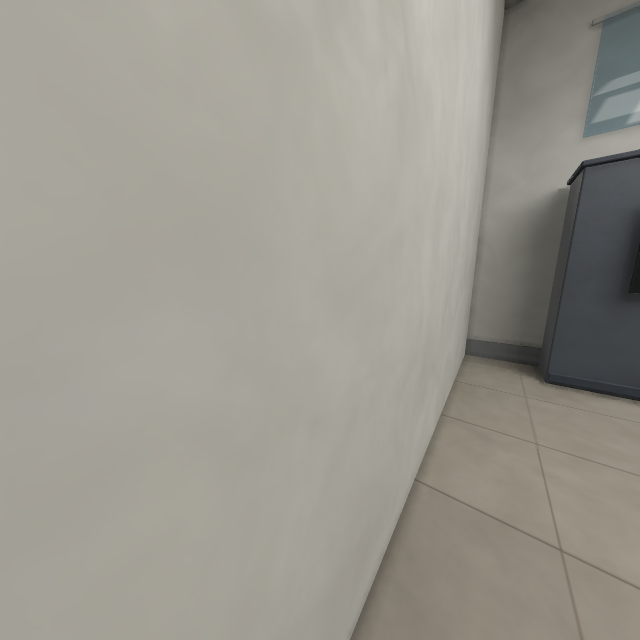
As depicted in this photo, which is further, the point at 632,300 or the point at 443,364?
the point at 632,300

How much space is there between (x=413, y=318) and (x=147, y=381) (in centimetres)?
69.4

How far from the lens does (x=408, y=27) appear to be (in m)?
0.464

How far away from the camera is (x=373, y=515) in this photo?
61.3 centimetres

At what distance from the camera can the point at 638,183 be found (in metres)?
1.492

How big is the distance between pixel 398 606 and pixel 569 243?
2380 mm

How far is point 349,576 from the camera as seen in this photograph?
522 mm

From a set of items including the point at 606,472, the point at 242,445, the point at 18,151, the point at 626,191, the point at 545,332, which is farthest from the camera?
the point at 545,332

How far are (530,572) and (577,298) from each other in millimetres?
1877

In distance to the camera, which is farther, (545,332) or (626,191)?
(545,332)

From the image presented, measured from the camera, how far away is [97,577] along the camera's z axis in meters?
0.156

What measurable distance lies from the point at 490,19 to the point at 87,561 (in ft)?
8.544

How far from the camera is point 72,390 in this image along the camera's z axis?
5.39 inches

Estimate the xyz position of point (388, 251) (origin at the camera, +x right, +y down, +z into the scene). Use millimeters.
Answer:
(147, -147, 503)

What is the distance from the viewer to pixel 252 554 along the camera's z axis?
27.0 centimetres

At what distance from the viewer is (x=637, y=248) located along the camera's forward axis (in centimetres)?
153.3

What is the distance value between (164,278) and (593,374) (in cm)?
269.1

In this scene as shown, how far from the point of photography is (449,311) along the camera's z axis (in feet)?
4.337

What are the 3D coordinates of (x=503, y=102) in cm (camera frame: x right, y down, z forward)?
(168.0, -199.1, 214.1)

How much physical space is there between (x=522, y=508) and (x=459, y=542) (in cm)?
32.6

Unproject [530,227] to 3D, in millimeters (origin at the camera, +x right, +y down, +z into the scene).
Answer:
(1943, -854, 2159)

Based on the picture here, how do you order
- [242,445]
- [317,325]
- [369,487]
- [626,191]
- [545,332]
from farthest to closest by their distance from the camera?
[545,332], [626,191], [369,487], [317,325], [242,445]

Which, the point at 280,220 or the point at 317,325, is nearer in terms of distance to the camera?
the point at 280,220
